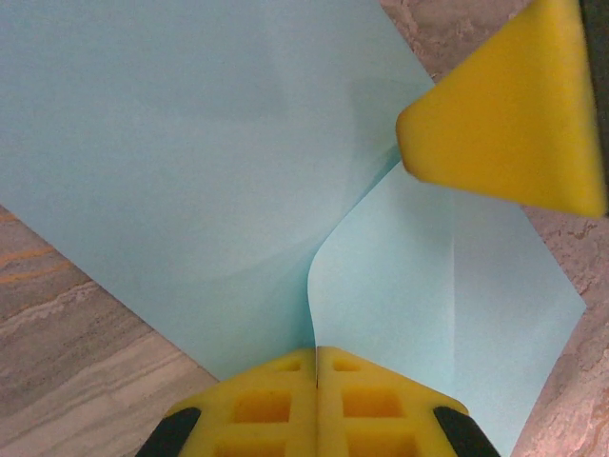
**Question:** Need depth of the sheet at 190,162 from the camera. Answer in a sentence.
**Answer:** The photo places the sheet at 190,162 at a depth of 8.3 centimeters.

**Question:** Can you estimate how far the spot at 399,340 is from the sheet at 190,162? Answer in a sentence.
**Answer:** Going straight from the sheet at 190,162 to the spot at 399,340 covers 7.2 centimeters.

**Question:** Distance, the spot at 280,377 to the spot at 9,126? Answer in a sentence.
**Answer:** A straight line from the spot at 280,377 to the spot at 9,126 would be 7.1 centimeters long.

